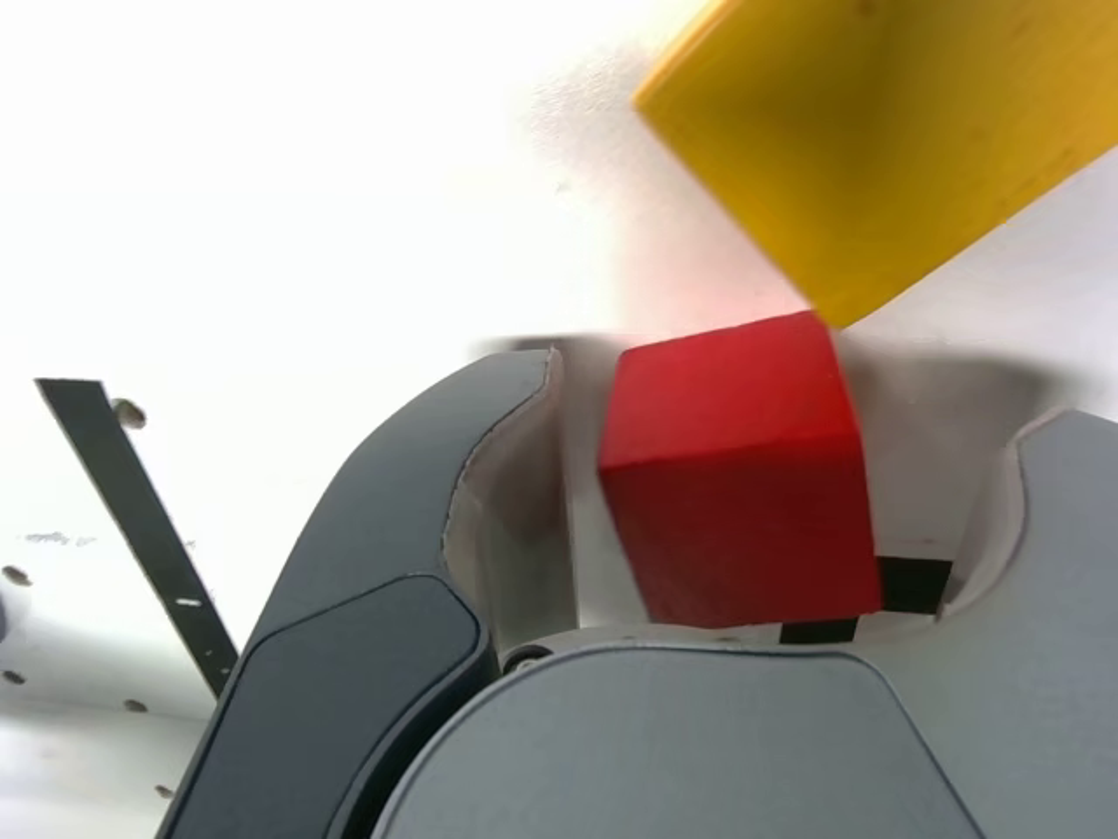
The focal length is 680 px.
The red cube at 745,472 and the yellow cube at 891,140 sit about 4.8 cm from each other.
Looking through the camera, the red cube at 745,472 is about 10.3 cm away.
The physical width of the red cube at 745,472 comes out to 3.9 cm.
